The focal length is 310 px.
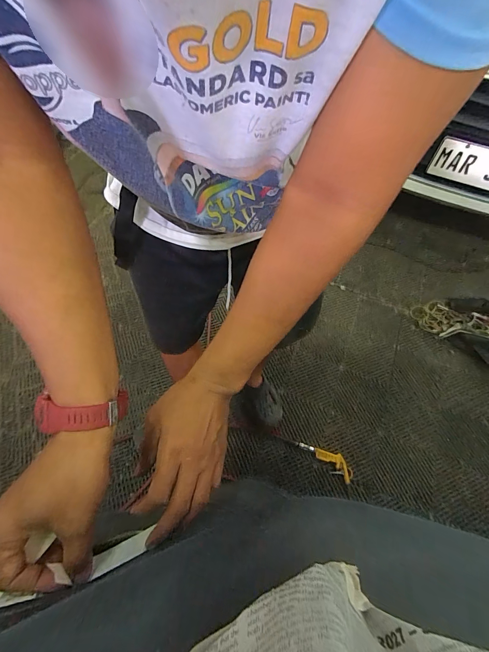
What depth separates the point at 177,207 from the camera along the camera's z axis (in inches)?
12.41

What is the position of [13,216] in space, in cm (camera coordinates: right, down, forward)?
(-17.2, -8.2, 23.2)

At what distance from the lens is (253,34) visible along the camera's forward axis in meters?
0.187

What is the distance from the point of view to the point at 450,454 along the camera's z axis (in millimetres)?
1151

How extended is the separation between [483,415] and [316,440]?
0.700m

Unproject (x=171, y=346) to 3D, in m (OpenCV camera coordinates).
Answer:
(-0.174, 0.050, 0.739)

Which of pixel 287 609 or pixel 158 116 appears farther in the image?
pixel 158 116

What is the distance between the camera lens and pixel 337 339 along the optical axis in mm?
1361

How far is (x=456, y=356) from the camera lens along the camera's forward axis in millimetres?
1342

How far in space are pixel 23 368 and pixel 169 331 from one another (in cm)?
87.9

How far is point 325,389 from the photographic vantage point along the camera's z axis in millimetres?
1253

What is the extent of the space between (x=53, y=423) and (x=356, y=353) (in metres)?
1.269

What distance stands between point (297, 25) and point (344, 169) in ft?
0.313

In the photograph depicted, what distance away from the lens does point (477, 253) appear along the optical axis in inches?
67.60

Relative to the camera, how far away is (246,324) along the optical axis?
1.055ft

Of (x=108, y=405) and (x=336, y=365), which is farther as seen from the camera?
(x=336, y=365)

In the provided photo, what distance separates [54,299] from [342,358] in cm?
123.1

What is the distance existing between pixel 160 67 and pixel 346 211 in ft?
0.554

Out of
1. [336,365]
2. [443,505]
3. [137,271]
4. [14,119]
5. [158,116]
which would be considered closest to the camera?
[14,119]

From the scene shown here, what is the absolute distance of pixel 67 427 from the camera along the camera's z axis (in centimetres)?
27.0

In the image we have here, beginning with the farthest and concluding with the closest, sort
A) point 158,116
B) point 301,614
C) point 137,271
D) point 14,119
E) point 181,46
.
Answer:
1. point 137,271
2. point 158,116
3. point 14,119
4. point 181,46
5. point 301,614

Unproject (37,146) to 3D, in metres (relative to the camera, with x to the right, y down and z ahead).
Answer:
(-0.156, -0.135, 0.234)

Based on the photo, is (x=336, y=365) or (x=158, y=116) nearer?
(x=158, y=116)
